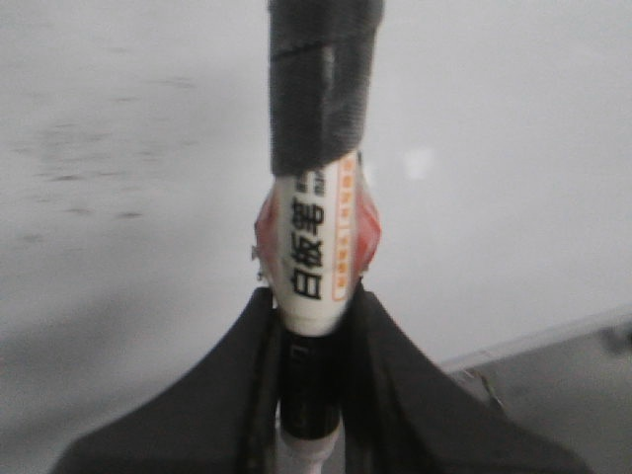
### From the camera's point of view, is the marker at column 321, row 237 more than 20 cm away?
No

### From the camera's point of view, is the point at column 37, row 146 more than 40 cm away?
No

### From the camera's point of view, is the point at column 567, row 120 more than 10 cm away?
Yes

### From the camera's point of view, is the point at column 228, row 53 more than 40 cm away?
No

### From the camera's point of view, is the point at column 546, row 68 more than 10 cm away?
Yes

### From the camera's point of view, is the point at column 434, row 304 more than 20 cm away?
Yes

